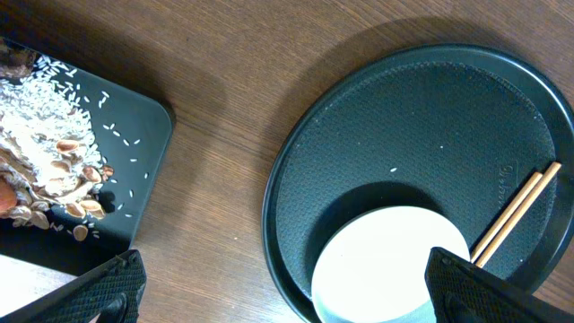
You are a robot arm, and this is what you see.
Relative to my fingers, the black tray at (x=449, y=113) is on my right.
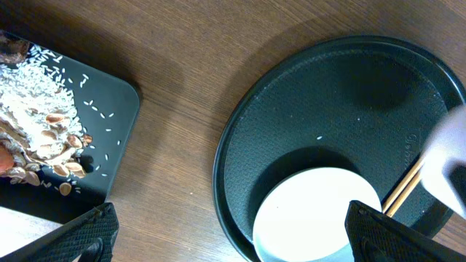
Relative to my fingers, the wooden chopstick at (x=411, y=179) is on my right.
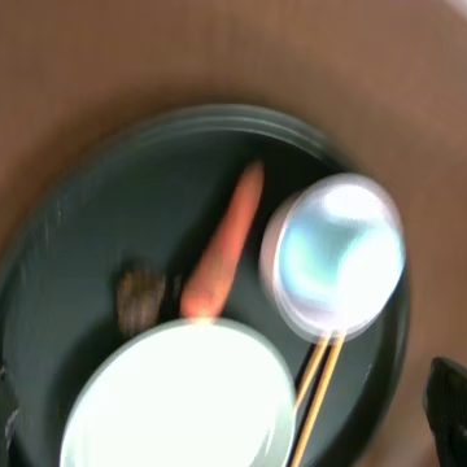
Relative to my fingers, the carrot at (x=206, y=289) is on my left.
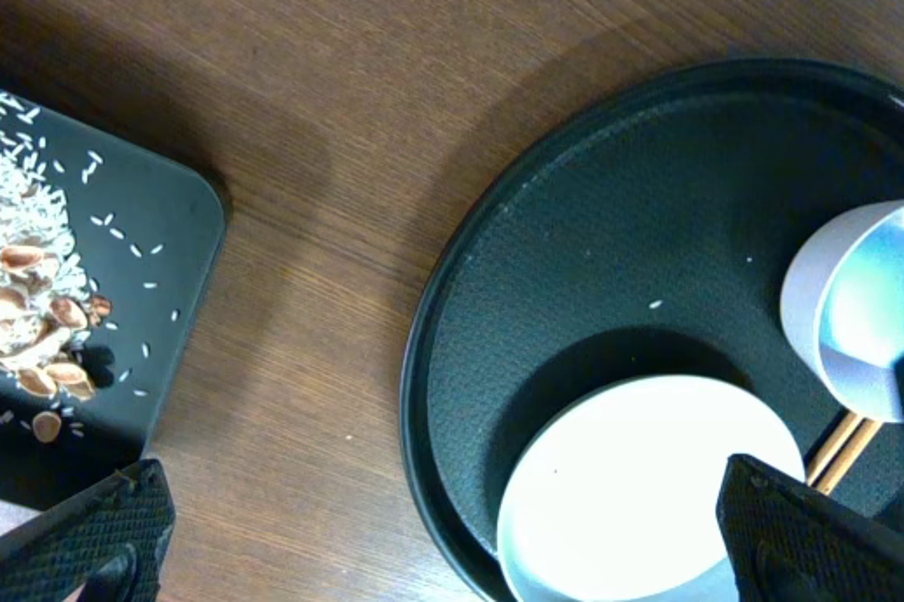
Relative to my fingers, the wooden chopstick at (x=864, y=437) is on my right.
